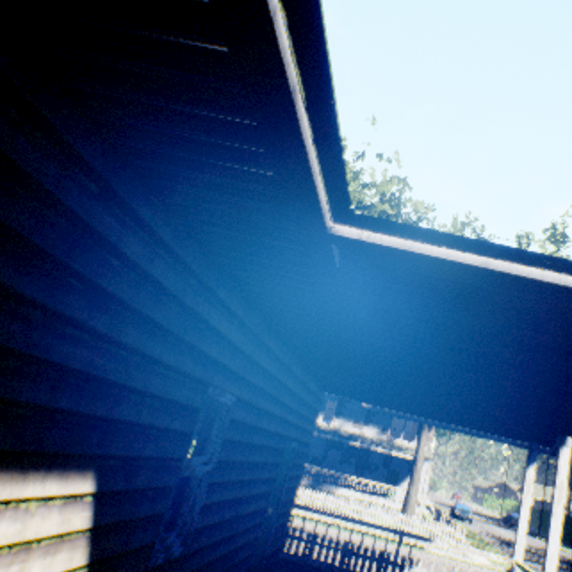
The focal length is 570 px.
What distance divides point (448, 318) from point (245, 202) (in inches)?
82.8

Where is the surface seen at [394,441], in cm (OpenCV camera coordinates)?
(916, 1274, 4709)

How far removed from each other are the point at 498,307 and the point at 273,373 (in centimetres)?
463

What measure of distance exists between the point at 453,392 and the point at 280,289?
436 centimetres

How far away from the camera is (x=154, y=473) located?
5032 millimetres

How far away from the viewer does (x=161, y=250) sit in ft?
13.6

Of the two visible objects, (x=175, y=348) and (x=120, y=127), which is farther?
(x=175, y=348)

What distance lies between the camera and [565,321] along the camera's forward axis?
3.86 metres

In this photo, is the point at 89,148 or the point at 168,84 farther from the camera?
the point at 89,148

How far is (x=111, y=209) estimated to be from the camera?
347 cm

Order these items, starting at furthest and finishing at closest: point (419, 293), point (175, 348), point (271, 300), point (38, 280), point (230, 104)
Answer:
point (271, 300), point (175, 348), point (419, 293), point (38, 280), point (230, 104)

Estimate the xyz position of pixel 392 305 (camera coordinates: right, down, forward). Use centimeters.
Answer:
(92, 16, 478)

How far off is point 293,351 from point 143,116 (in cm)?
630

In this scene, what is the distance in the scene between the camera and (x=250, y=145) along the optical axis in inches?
110

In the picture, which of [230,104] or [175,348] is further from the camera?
[175,348]

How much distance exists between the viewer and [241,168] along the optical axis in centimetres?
308

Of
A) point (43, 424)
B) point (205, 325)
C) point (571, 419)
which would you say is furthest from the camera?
point (571, 419)

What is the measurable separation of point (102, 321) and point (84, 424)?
650mm

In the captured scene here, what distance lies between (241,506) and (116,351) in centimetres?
505

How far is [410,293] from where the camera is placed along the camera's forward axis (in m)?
4.30

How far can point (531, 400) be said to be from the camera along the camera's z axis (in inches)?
286

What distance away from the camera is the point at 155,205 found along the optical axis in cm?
393

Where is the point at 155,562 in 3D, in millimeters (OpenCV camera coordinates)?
(-1090, 2434, 5548)
